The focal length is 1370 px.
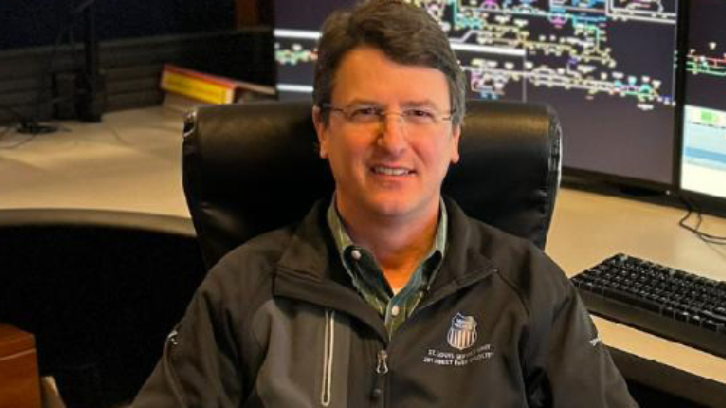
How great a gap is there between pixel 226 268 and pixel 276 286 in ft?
0.23

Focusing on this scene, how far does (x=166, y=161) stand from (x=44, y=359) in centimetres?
67

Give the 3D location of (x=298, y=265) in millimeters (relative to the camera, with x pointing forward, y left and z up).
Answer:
(1687, 78, -75)

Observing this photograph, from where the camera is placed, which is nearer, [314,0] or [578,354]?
[578,354]

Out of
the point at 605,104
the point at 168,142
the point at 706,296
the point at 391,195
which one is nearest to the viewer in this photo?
the point at 391,195

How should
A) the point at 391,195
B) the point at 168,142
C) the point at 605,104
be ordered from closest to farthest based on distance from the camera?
the point at 391,195 < the point at 605,104 < the point at 168,142

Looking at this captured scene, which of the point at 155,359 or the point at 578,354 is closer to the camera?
the point at 578,354

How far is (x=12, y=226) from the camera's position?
246 centimetres

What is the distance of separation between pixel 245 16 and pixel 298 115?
1697 millimetres

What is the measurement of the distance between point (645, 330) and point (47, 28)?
5.84 ft

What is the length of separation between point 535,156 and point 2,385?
120cm

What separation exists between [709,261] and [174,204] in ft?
3.17

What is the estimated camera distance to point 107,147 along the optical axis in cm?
297

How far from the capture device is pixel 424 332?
167 centimetres

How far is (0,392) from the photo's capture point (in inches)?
100

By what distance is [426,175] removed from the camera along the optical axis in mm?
1652

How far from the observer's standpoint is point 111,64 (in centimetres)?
327

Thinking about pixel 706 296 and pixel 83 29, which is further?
pixel 83 29

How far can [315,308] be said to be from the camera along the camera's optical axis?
168 cm

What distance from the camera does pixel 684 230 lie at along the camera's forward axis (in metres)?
2.35

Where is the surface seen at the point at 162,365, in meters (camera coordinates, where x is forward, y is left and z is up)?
(1.70, 0.24, -0.19)

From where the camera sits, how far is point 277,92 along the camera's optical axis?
2.92 meters

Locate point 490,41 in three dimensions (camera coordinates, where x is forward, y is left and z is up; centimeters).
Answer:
(260, -24, 31)
